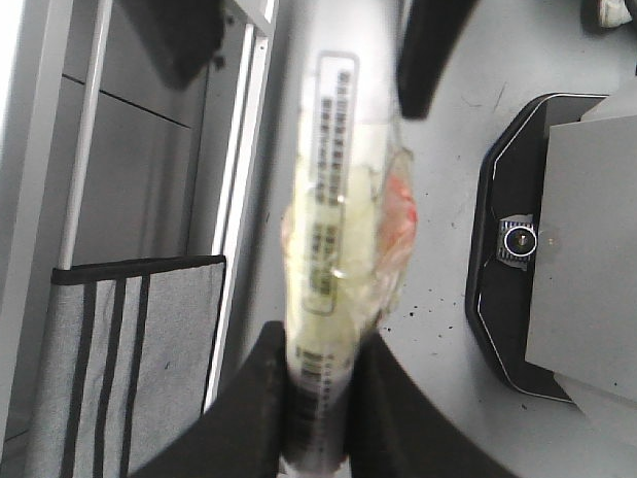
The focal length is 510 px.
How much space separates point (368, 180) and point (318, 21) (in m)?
0.025

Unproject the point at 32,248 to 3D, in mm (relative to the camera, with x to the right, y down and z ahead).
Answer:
(-187, 6, 336)

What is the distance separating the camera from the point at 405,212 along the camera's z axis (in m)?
0.100

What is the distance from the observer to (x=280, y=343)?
4.01 inches

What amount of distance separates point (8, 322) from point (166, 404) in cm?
27.3

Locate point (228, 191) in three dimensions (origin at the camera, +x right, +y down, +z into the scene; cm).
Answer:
(-11.4, -6.1, 64.7)

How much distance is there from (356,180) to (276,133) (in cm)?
99.8

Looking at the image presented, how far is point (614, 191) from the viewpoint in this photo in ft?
2.003

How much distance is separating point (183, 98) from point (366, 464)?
3.162ft

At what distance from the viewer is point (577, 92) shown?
0.929 m

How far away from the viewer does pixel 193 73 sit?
0.089 metres

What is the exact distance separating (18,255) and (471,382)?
0.861 m

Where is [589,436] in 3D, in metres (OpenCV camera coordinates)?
(0.490, 0.356, 0.941)

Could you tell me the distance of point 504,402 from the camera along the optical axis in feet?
3.183

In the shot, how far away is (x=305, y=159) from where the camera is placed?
80 mm

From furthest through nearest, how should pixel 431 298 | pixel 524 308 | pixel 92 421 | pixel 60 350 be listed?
pixel 431 298, pixel 524 308, pixel 92 421, pixel 60 350

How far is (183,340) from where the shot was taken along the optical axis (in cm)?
57.3

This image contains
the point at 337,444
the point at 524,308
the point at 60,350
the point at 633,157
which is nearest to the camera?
the point at 337,444

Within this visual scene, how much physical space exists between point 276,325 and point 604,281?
611 millimetres

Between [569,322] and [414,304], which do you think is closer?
[569,322]

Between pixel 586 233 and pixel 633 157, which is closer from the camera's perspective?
pixel 633 157

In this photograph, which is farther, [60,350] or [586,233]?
[586,233]

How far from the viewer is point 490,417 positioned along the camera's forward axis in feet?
3.205
